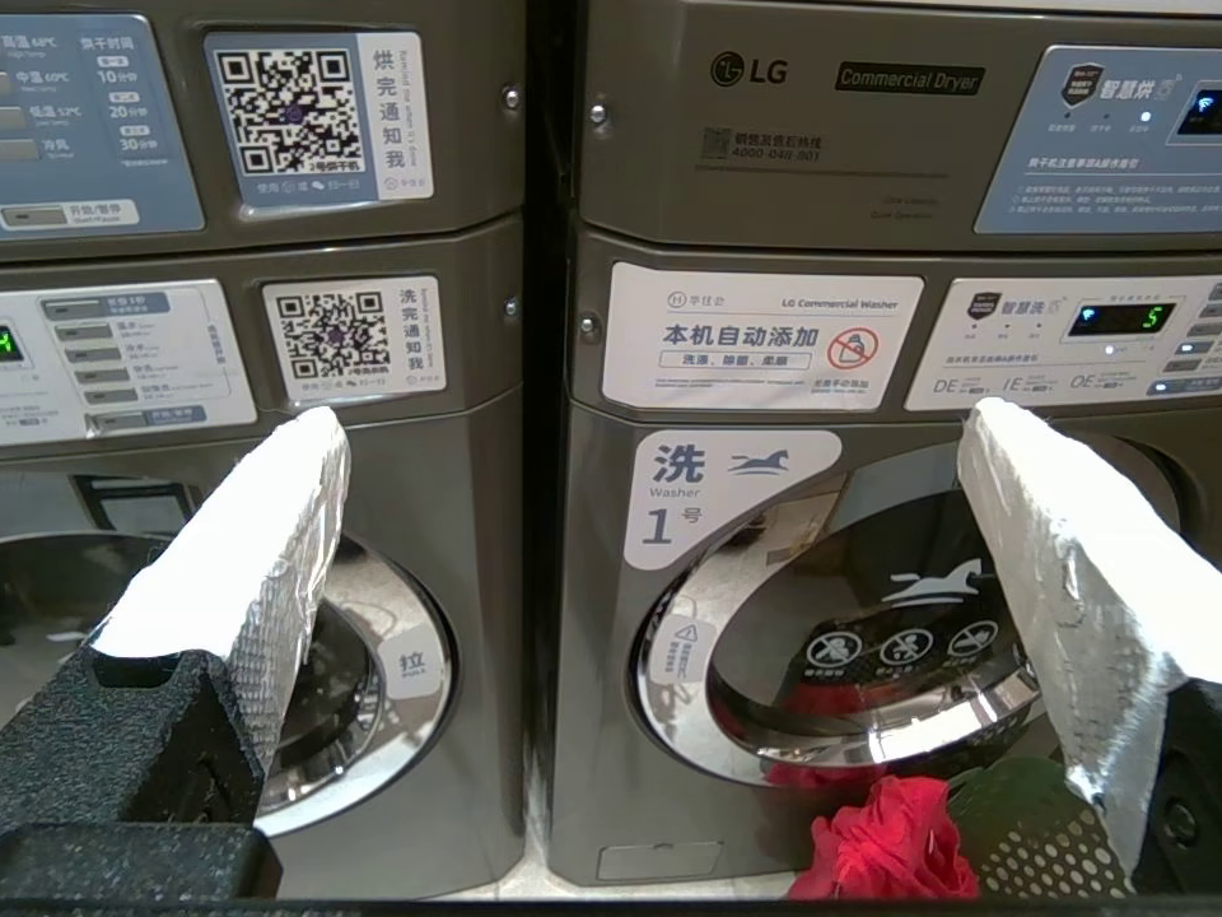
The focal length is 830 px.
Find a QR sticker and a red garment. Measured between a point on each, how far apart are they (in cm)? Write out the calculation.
QR sticker: pixel (288, 87), depth ≈ 40.2 cm
Red garment: pixel (887, 842), depth ≈ 89.8 cm
Gap in the image plane ≈ 76.4 cm
Depth gap = 89.8 - 40.2 = 49.6 cm
Straight-line distance = √(gap in the image plane² + depth gap²) = √(76.4² + 49.6²) = 91.1 cm
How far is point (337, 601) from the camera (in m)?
0.67
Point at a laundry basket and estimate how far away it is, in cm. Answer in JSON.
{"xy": [1035, 848], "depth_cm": 103.9}
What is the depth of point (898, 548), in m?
0.71
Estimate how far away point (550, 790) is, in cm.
99.5
